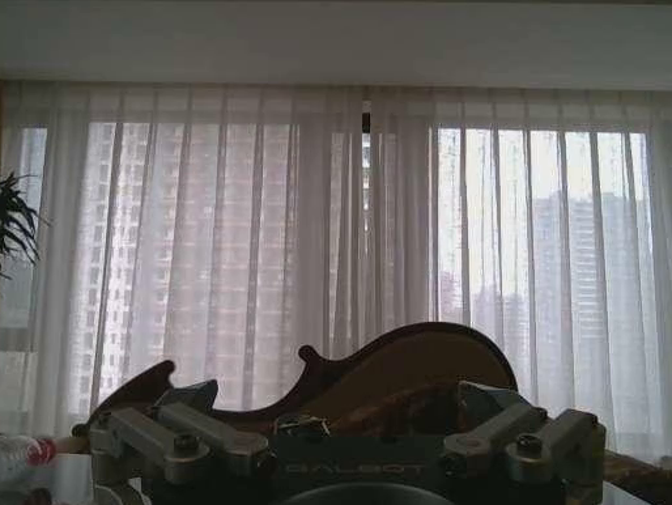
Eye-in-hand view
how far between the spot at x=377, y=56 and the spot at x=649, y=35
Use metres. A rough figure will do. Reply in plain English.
The spot at x=649, y=35 lies at a distance from the spot at x=377, y=56 of about 1.1 m.

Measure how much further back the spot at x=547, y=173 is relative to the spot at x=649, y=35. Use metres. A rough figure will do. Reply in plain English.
The extra depth of the spot at x=547, y=173 over the spot at x=649, y=35 is 0.7 m.

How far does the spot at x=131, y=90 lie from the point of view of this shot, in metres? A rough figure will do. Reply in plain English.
From the viewpoint of this photo, the spot at x=131, y=90 is 2.8 m away.

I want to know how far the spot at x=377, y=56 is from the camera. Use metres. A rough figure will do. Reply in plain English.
The camera is separated from the spot at x=377, y=56 by 2.3 m.

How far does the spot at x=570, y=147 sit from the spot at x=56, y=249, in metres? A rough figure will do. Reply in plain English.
In the real scene, the spot at x=56, y=249 and the spot at x=570, y=147 are separated by 2.8 m, point to point.

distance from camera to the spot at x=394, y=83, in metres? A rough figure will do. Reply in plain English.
The spot at x=394, y=83 is at a depth of 2.6 m.

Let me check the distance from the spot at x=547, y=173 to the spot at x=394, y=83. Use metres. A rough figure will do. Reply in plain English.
Taking depth into account, the spot at x=547, y=173 and the spot at x=394, y=83 are 0.9 m apart.

